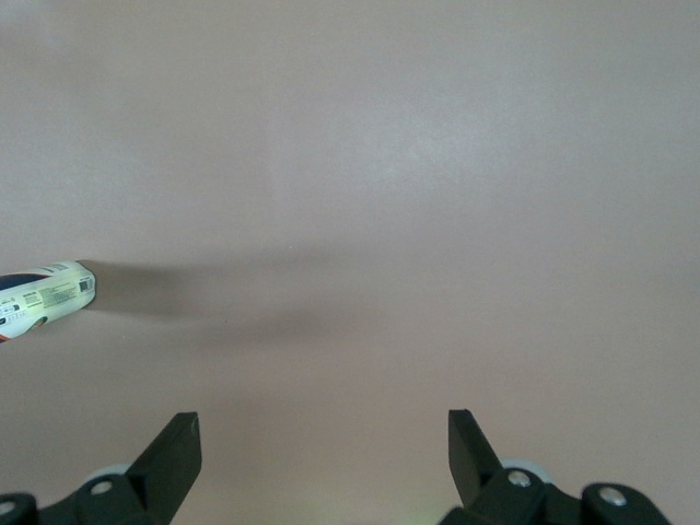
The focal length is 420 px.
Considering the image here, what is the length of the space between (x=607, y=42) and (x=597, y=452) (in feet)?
2.001

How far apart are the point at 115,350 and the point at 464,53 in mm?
665

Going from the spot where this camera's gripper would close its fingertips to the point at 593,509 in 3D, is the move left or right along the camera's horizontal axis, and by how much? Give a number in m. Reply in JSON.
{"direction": "right", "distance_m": 0.065}

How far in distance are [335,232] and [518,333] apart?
314mm

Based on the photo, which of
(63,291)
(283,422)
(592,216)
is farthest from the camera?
(283,422)

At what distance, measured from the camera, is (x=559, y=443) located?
66.8 centimetres

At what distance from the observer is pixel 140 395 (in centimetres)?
65.7

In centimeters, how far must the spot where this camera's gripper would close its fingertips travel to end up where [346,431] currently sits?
54.2

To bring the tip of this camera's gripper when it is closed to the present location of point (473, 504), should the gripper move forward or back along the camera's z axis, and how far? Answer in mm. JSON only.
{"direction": "back", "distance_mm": 76}

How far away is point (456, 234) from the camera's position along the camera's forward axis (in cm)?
60.8

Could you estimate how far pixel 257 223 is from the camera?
607 millimetres

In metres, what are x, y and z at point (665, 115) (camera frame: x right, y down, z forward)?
(0.430, -0.205, 0.576)

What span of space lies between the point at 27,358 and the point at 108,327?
0.462 feet

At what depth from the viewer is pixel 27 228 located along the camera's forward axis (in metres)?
0.609

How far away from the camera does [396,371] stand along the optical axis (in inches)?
25.46

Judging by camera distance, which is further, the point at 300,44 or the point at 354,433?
the point at 354,433

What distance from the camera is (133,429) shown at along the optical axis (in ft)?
2.190

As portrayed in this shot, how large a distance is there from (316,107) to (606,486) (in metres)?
0.558

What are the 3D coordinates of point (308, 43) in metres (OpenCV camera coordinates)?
(-0.058, -0.295, 0.562)

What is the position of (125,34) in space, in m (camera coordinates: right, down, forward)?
(-0.305, -0.308, 0.562)

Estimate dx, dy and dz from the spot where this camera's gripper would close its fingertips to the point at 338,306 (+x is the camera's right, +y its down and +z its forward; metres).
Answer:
(-0.010, 0.003, 0.465)

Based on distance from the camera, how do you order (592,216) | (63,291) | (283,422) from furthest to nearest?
(283,422)
(592,216)
(63,291)

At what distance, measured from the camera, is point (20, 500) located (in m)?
0.097

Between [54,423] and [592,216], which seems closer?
[592,216]

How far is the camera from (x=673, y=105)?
573 millimetres

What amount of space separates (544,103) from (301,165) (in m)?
0.344
